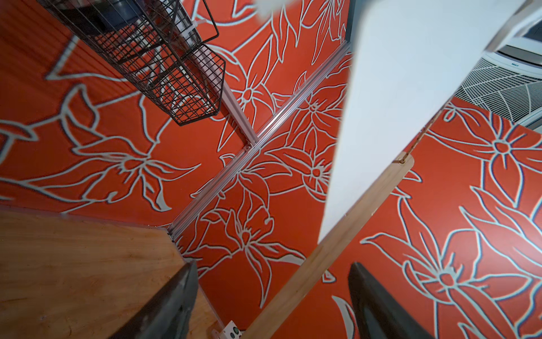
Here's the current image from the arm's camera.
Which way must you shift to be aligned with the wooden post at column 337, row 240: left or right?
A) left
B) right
B) right
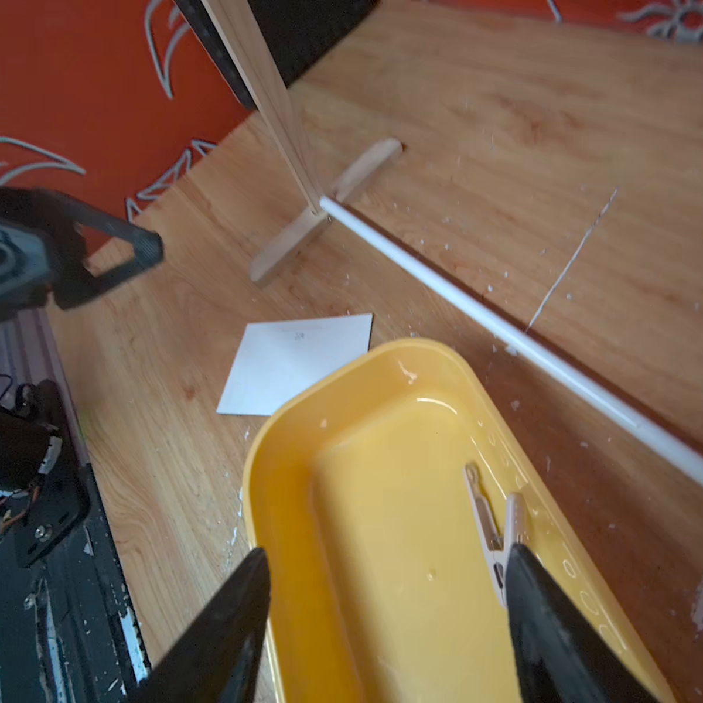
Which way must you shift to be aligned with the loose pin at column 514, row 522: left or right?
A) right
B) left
A) right
